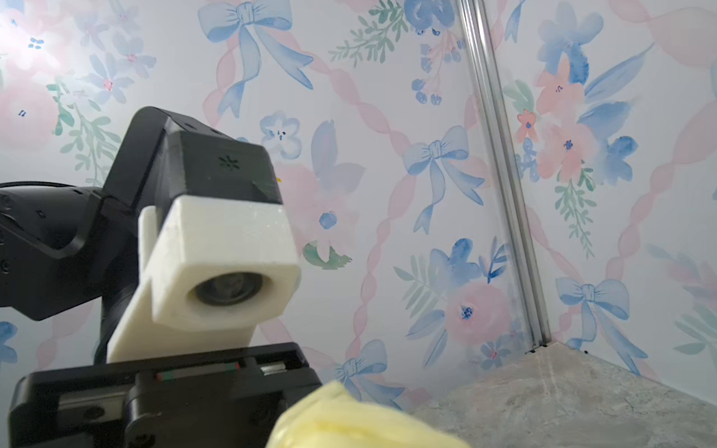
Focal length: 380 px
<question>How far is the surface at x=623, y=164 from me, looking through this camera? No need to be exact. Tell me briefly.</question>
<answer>Looks like 53 centimeters.</answer>
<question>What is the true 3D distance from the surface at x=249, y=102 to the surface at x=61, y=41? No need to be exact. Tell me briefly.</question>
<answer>They're about 25 centimeters apart.</answer>
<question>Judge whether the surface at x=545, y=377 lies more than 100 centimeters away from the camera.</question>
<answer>no</answer>
